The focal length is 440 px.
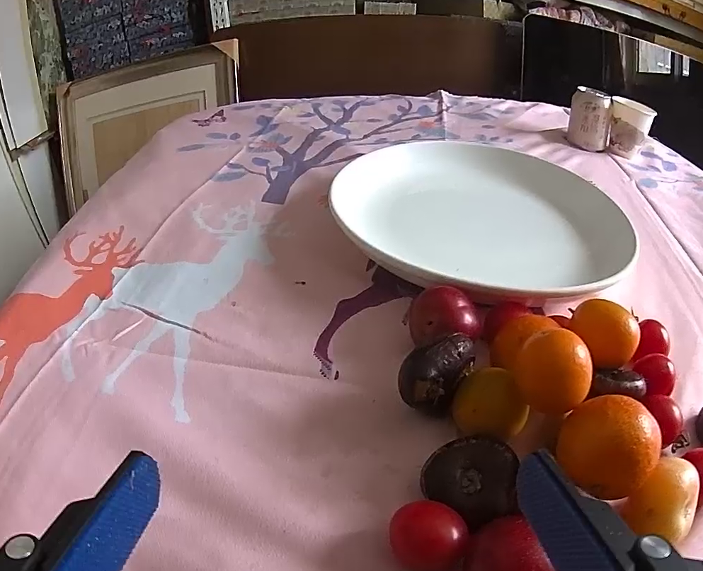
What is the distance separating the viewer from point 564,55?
3.506ft

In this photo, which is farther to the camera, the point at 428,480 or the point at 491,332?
the point at 491,332

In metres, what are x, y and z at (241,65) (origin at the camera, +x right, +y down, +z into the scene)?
(-0.333, -0.693, 1.204)

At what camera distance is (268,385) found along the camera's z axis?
0.233 meters

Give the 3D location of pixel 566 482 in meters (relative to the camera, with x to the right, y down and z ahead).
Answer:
(0.050, 0.044, 0.084)

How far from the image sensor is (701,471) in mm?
146

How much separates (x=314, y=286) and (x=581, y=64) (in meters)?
1.263

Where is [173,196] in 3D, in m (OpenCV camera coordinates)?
(-0.185, -0.097, 0.425)

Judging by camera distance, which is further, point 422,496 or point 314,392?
point 314,392

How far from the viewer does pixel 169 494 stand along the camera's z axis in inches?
6.84

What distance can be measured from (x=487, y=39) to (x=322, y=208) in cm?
111.3

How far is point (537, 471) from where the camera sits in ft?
0.311

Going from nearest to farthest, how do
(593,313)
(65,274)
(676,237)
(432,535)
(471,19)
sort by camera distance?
(432,535), (593,313), (65,274), (676,237), (471,19)

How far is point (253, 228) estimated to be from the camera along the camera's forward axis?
1.215 ft

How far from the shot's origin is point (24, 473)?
0.166 metres

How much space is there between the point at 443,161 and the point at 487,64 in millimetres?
997

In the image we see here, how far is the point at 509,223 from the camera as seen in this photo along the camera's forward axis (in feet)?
1.180

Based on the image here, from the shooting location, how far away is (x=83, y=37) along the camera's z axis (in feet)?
3.786

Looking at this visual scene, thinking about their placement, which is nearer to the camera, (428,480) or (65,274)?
(428,480)

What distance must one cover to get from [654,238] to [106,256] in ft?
1.704

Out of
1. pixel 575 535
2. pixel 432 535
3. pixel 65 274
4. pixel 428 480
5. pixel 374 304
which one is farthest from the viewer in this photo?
pixel 65 274

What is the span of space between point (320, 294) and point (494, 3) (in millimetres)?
1363

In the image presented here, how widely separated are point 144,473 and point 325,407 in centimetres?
13.4
